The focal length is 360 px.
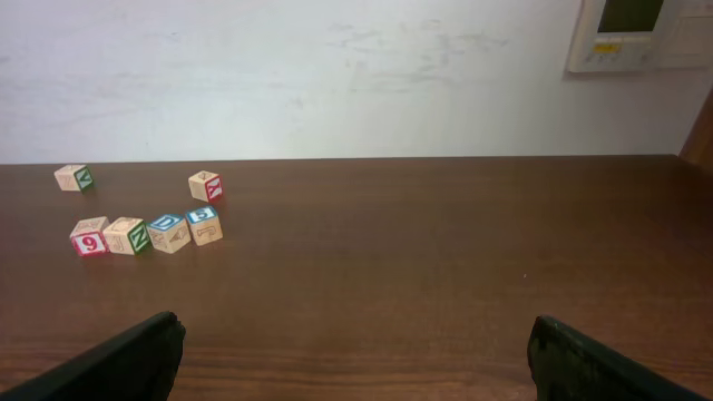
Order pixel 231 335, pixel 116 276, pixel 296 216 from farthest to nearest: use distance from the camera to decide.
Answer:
pixel 296 216 → pixel 116 276 → pixel 231 335

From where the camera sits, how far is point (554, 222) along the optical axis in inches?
18.09

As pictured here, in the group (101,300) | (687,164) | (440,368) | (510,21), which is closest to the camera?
(440,368)

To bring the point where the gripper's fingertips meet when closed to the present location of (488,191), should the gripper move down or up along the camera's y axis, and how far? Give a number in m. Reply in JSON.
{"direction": "up", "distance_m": 0.047}

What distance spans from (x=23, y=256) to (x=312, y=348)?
1.182 ft

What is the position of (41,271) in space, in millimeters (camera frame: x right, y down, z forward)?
(-332, 77, 381)

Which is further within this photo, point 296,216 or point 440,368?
point 296,216

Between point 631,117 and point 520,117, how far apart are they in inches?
7.55

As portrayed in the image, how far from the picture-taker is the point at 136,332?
78 mm

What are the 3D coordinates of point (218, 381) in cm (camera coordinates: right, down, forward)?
(-10.1, 13.8, 27.1)

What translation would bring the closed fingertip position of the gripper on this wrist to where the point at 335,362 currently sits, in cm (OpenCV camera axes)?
(-1.4, 9.4, 19.0)

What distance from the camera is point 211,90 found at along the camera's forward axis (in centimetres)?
58.3

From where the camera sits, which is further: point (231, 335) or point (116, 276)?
point (116, 276)

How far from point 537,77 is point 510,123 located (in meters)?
0.081

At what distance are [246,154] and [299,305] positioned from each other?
14.86 inches

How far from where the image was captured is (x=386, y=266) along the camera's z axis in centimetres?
38.5

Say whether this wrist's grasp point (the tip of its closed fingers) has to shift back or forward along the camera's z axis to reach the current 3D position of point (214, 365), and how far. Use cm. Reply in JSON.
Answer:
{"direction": "forward", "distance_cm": 18.8}

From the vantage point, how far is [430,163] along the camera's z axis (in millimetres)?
621

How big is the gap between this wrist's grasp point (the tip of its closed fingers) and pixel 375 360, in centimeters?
21.4

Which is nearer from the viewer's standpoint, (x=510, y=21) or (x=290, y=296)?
(x=290, y=296)

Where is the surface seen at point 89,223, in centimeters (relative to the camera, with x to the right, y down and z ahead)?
(-30.1, 2.7, 40.9)

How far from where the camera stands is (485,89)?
58.6cm

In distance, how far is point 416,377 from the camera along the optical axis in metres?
0.272

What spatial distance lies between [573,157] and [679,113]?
7.11 inches

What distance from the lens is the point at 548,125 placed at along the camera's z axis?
0.618 meters

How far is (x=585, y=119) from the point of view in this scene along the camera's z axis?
0.613 m

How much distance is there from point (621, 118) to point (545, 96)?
147 millimetres
